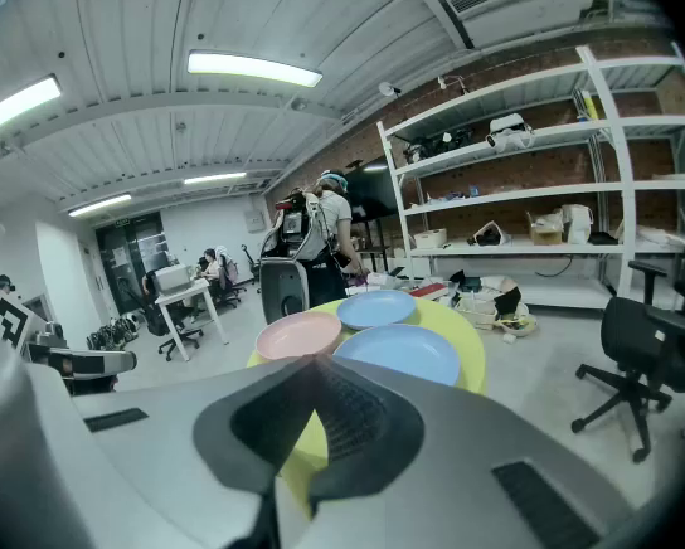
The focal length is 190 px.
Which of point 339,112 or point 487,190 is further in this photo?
point 339,112

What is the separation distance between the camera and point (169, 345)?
199.5cm

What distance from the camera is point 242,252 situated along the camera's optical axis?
5090 millimetres

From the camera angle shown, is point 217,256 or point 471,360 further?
point 217,256

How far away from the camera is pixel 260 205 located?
5330mm

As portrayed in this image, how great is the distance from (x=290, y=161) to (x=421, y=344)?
4909mm

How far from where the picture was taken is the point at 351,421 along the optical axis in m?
0.084

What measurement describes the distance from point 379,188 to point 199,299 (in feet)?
12.023

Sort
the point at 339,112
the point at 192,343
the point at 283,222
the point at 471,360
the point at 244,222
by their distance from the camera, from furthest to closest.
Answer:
1. the point at 244,222
2. the point at 339,112
3. the point at 192,343
4. the point at 283,222
5. the point at 471,360

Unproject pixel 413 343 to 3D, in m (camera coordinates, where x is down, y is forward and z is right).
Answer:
(0.165, 0.440, 0.172)

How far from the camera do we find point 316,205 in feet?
3.107

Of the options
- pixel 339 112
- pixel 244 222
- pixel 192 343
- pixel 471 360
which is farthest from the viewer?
pixel 244 222

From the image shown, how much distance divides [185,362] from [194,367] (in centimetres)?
22.7

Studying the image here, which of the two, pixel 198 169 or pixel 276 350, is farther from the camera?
pixel 198 169

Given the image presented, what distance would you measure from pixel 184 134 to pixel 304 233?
277.7cm

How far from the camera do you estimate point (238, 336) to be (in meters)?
2.169

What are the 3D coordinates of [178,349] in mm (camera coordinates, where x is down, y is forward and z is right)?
(1063, 1932, -2173)

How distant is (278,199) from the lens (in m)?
4.819

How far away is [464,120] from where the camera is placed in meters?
1.459

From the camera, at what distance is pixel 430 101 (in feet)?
5.518

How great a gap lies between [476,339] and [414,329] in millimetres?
149

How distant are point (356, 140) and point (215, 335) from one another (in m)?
3.617

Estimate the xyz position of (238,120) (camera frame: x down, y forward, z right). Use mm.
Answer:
(-2230, 1987, -1444)
